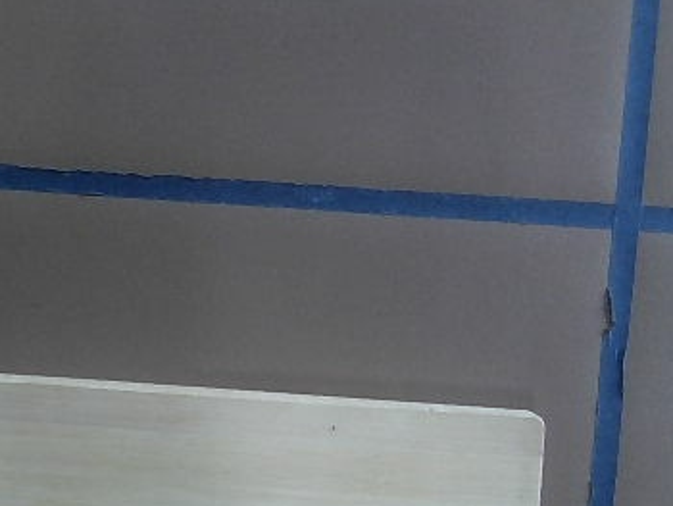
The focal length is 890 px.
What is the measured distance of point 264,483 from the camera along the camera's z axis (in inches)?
13.41

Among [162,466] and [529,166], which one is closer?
[162,466]

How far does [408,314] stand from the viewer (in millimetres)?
360

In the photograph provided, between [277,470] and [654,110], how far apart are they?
0.206 meters

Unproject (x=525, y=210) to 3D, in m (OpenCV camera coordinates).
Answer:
(0.075, -0.017, 0.364)

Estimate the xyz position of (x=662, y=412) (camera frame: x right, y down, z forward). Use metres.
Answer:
(0.131, 0.065, 0.367)

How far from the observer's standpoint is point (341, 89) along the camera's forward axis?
1.180 ft

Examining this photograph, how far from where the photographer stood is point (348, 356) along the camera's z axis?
1.176 ft

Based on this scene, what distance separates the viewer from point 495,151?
0.363m

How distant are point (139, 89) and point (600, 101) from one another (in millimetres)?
184

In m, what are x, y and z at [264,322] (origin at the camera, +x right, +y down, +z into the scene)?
(-0.029, 0.028, 0.356)

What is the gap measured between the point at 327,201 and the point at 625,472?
16.3cm

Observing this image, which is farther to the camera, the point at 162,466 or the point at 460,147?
the point at 460,147

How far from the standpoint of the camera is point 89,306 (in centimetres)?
35.2

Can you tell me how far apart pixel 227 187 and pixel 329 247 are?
0.048 m

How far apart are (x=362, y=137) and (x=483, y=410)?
0.388 ft

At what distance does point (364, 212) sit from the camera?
1.181ft

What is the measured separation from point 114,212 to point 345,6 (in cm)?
12.3

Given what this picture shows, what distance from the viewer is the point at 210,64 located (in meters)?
0.356

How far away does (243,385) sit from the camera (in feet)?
1.167

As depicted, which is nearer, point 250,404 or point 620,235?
point 250,404
